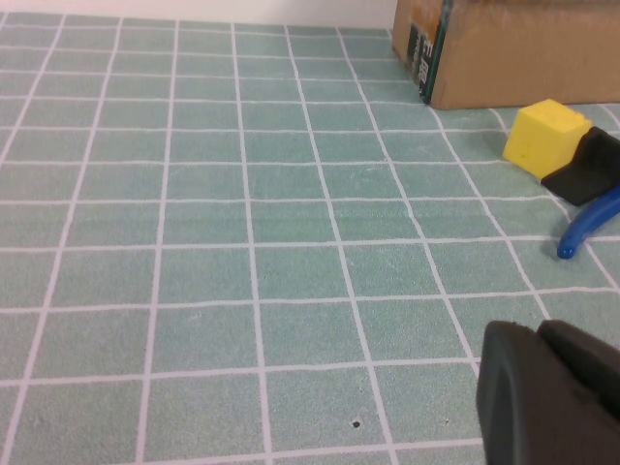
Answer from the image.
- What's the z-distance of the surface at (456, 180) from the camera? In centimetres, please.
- approximately 39.1 cm
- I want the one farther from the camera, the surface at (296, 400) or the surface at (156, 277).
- the surface at (156, 277)
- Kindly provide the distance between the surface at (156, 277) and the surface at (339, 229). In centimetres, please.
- approximately 10.9 cm
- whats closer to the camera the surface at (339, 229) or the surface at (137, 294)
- the surface at (137, 294)
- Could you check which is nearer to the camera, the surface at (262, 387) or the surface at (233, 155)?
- the surface at (262, 387)
